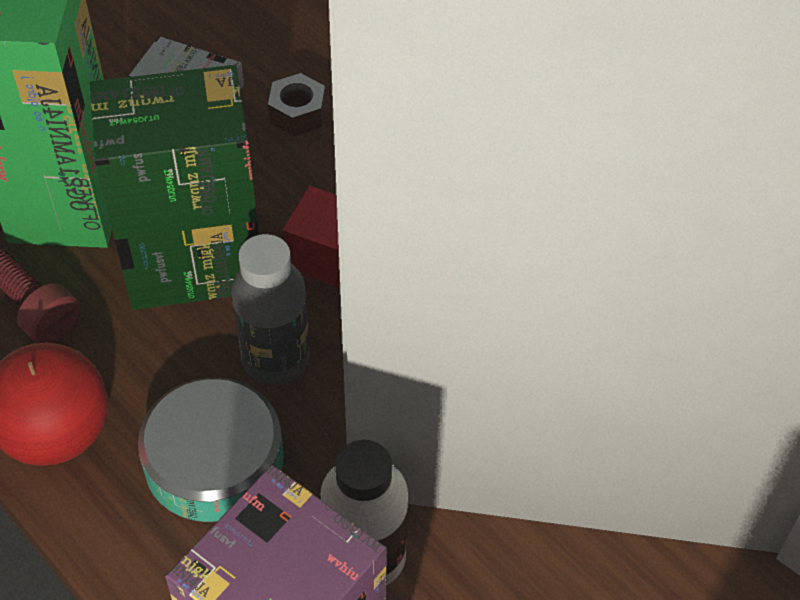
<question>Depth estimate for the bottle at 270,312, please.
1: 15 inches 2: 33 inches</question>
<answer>2</answer>
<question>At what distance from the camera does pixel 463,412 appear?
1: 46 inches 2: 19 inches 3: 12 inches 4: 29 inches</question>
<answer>4</answer>
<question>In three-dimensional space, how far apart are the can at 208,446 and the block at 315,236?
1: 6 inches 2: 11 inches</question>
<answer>1</answer>
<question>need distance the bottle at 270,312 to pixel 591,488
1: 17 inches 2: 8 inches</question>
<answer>2</answer>
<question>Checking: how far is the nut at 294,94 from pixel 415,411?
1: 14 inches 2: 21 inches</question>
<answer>1</answer>
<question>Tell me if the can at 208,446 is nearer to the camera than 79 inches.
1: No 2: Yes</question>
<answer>2</answer>
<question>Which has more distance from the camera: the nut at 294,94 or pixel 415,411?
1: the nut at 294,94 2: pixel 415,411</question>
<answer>1</answer>
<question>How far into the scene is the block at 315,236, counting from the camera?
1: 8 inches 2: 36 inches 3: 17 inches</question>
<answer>2</answer>
